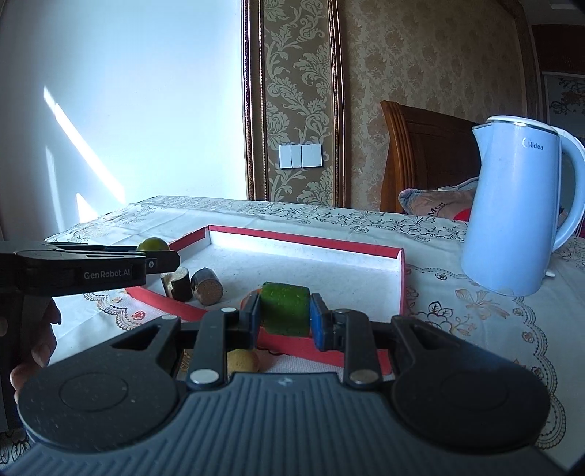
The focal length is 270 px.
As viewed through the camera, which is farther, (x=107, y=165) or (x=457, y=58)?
(x=457, y=58)

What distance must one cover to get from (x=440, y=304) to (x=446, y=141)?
50.72 inches

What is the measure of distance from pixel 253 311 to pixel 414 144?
49.75 inches

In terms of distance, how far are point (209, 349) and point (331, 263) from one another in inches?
12.70

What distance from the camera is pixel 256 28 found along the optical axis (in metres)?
0.813

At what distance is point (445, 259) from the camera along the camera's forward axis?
1.242ft

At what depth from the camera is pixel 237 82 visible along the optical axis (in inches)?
35.17

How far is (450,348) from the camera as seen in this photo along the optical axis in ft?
0.211

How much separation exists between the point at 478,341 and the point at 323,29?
3.845ft

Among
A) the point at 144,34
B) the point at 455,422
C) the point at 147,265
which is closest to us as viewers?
the point at 455,422

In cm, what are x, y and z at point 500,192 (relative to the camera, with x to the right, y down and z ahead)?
(28.3, -5.1, 27.1)

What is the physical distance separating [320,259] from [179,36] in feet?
3.277

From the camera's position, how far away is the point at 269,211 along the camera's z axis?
652mm

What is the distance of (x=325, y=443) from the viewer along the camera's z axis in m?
0.037

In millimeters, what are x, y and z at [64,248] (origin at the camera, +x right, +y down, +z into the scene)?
(-180, 13, 169)

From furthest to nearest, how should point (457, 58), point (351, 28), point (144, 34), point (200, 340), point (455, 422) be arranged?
point (457, 58), point (351, 28), point (144, 34), point (200, 340), point (455, 422)

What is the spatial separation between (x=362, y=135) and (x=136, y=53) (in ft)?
3.395

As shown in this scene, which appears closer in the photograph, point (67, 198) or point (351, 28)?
point (67, 198)

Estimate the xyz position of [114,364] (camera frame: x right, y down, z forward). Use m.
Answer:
(-0.043, 0.034, 0.053)

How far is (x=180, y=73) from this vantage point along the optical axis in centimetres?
84.9

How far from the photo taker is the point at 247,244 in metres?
0.431

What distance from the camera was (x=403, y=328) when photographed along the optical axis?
0.253ft

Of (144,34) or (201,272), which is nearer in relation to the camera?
(201,272)
